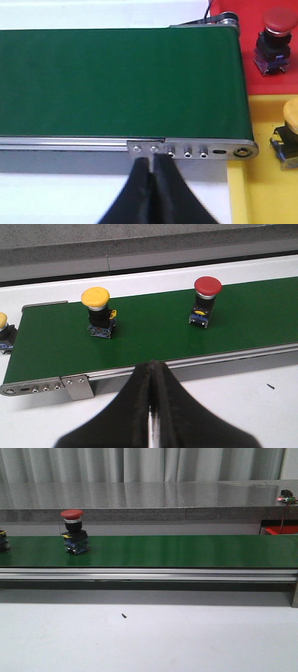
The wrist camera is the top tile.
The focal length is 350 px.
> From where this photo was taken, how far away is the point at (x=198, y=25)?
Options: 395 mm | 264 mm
395 mm
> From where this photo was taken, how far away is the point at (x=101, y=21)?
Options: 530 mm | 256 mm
530 mm
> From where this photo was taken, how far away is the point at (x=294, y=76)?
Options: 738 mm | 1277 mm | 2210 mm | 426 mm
426 mm
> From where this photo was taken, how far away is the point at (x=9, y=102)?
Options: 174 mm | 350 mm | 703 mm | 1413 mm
350 mm
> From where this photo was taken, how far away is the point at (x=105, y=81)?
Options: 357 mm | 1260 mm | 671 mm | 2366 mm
357 mm
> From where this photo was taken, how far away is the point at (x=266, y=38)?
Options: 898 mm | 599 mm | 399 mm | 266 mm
399 mm
